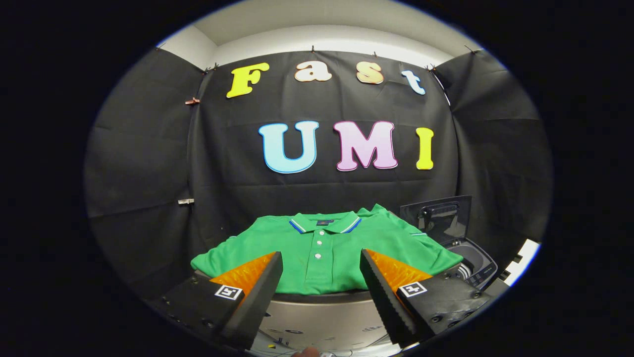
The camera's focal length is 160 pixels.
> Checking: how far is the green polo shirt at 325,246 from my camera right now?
About 25.0 centimetres.
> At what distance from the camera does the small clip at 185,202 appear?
About 72.2 centimetres.
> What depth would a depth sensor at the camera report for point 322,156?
About 85.7 centimetres.
